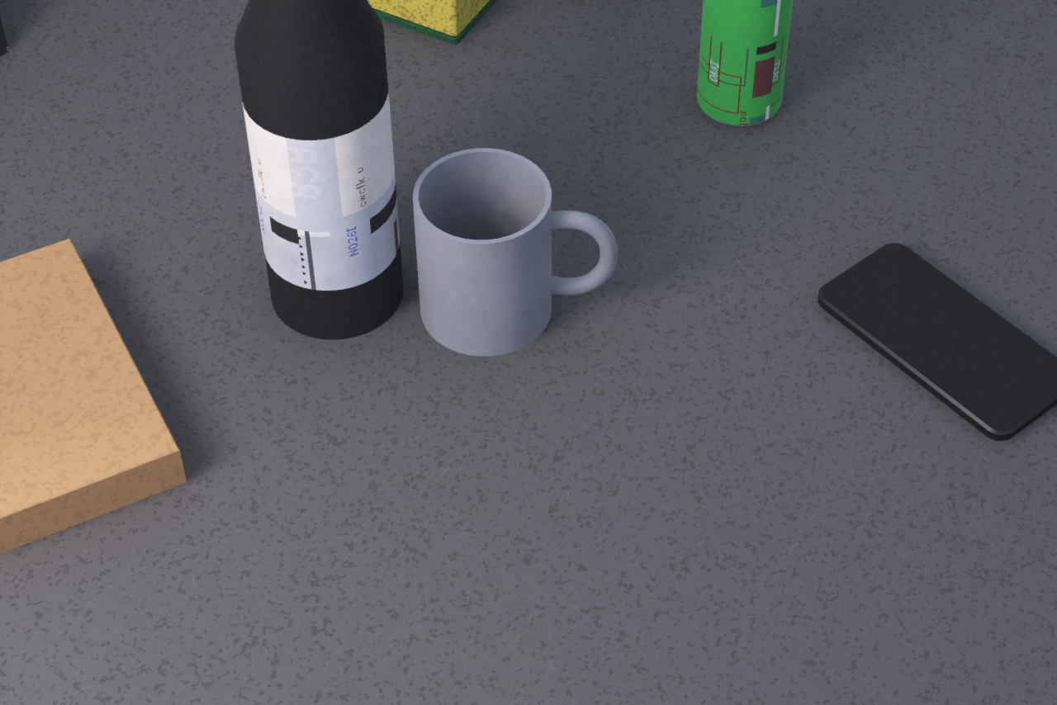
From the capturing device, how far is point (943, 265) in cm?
119.4

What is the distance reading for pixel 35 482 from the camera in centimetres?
105.6

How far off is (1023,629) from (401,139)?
48.8 centimetres

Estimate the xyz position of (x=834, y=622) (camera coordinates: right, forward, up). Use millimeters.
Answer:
(152, 1028, -134)

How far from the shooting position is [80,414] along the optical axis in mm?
1086

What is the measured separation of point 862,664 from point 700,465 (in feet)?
0.477

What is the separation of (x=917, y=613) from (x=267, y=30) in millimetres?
434

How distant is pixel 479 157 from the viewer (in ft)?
3.723

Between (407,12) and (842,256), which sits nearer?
(842,256)

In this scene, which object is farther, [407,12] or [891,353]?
[407,12]

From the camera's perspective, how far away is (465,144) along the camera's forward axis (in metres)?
1.267

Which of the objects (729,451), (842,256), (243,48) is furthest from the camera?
(842,256)

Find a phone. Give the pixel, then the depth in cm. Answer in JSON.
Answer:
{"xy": [945, 340], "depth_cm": 114.4}

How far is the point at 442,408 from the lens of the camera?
1.124 meters

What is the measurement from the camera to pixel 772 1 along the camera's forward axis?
3.943 ft

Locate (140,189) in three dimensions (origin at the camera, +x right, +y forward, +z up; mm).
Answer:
(-233, 1242, 98)

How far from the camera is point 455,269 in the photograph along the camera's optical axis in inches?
43.39

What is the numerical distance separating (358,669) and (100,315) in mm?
263
